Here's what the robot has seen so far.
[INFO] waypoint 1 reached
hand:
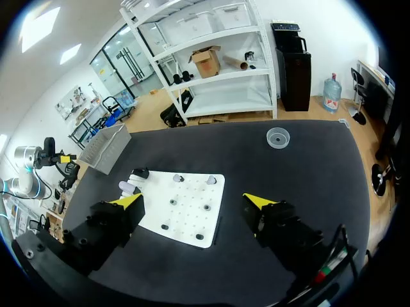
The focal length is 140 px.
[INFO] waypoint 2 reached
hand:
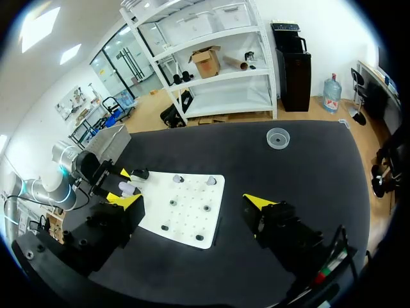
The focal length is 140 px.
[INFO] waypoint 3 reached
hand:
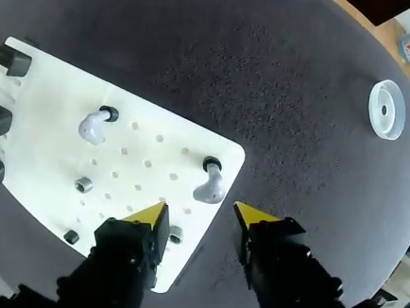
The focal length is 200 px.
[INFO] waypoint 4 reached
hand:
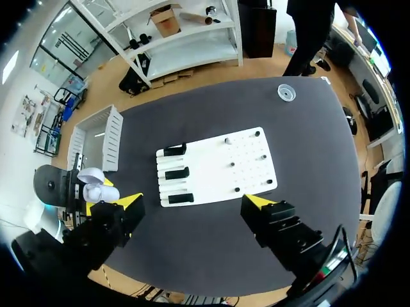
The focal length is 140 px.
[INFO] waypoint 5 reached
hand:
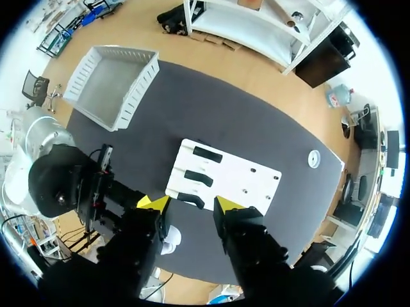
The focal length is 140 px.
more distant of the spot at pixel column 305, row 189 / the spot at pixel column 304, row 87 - the spot at pixel column 304, row 87
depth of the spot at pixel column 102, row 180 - 12.4 cm
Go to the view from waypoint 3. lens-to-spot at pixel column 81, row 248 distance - 15.1 cm
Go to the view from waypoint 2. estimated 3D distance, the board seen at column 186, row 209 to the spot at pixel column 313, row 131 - 37.8 cm
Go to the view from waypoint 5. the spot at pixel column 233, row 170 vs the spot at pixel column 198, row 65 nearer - the spot at pixel column 233, row 170
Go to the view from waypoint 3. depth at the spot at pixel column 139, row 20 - 13.0 cm
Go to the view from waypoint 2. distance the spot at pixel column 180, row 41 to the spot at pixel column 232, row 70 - 81.8 cm
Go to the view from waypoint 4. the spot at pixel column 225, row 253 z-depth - 26.3 cm
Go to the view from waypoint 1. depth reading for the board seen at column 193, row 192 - 28.8 cm
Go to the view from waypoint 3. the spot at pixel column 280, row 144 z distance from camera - 14.6 cm
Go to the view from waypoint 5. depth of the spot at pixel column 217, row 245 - 33.9 cm
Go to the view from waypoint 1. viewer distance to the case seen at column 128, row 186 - 30.6 cm
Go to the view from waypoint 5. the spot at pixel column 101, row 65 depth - 35.6 cm
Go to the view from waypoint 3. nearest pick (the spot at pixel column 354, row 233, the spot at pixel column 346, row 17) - the spot at pixel column 346, row 17
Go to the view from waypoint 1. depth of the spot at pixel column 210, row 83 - 175.9 cm
